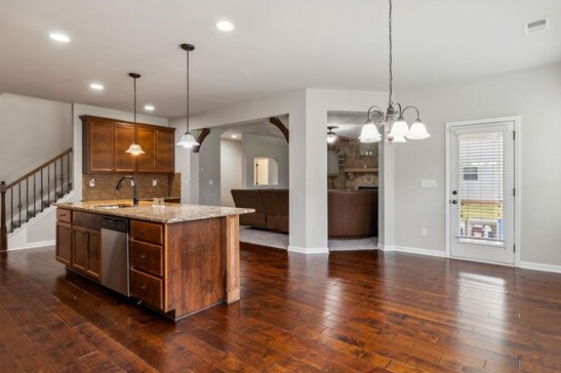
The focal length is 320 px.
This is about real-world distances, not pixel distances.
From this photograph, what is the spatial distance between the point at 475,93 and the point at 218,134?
5594 millimetres

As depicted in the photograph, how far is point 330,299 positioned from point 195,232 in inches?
58.1

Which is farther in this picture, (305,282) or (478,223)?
(478,223)

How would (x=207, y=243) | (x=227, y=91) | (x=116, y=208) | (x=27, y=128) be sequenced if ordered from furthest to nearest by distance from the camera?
1. (x=27, y=128)
2. (x=227, y=91)
3. (x=116, y=208)
4. (x=207, y=243)

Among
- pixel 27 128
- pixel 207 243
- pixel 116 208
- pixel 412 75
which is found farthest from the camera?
pixel 27 128

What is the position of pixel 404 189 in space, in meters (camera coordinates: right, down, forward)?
(2.05, 0.04, 5.22)

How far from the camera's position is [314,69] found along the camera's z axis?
4.27 m

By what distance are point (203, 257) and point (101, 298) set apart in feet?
4.10

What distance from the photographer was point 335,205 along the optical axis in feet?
20.2

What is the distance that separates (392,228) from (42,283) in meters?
4.87

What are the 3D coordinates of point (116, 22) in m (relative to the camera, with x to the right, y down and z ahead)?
(-1.53, -1.54, 3.02)

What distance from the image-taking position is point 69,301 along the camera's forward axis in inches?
126

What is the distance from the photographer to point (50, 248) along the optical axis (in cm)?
566

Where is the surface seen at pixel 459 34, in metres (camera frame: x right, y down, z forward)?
(1.83, -1.55, 3.18)

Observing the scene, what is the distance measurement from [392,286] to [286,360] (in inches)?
74.2

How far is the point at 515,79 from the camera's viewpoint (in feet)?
13.8

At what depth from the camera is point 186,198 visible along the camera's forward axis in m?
7.50

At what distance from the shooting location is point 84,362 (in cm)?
213

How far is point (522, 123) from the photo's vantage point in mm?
4171

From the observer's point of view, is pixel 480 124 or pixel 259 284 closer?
pixel 259 284

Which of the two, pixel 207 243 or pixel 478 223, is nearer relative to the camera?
pixel 207 243

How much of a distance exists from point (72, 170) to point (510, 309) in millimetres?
7441

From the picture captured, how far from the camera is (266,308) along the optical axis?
9.74ft
